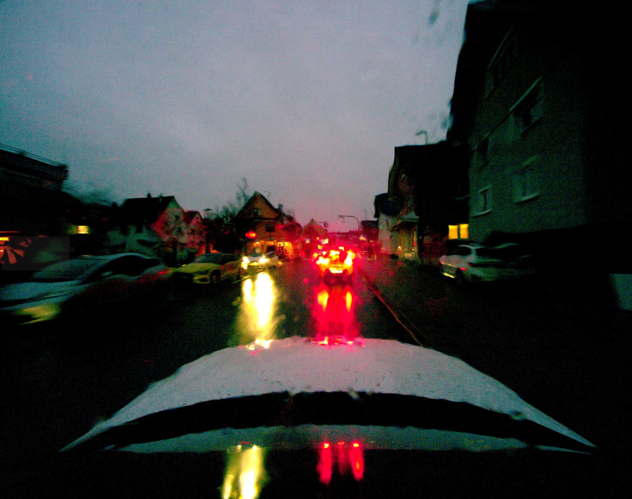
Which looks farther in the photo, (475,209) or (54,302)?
(475,209)

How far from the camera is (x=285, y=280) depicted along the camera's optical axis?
11631 mm

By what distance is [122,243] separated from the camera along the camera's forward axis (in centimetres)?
3662

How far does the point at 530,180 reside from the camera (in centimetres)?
792

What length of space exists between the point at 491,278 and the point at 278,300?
6.16m

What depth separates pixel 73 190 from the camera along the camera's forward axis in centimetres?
1015

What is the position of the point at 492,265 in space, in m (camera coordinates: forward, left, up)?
(6.85, -5.00, -0.50)

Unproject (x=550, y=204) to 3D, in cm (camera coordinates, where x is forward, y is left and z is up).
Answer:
(680, -662, 125)

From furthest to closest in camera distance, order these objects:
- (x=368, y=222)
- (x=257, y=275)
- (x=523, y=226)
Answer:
1. (x=368, y=222)
2. (x=257, y=275)
3. (x=523, y=226)

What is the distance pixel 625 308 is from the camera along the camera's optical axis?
16.8ft

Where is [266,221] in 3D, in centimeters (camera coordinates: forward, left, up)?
(4568, 1049, 514)

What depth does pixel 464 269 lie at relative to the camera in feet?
24.5

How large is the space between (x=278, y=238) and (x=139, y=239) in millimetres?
22072

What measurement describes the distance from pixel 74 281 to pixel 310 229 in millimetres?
34931

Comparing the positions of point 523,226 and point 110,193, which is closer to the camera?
point 523,226

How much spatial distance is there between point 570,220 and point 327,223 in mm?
33796

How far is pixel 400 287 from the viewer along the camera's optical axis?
8.55 m

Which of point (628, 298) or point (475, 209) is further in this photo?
point (475, 209)

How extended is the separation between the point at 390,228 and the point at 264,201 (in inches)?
1108

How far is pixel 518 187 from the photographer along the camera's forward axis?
8.51 metres

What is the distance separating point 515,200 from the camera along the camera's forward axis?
337 inches

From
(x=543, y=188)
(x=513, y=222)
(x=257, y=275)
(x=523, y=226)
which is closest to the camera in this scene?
(x=543, y=188)

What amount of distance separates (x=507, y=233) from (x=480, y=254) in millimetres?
3426
